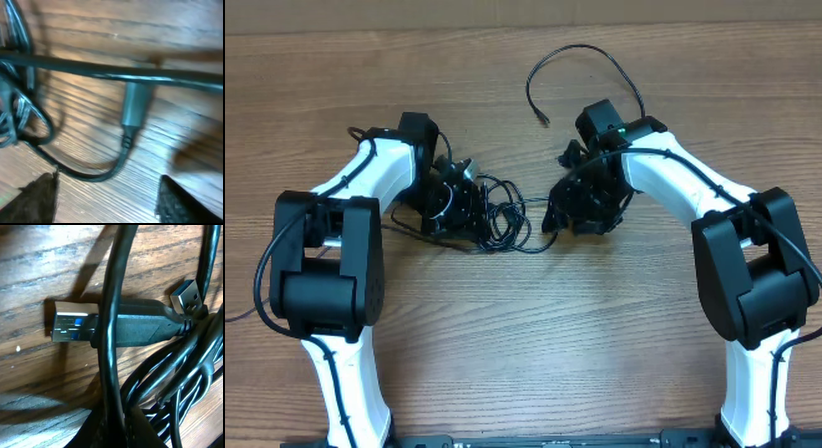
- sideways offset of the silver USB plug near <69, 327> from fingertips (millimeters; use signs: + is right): -13
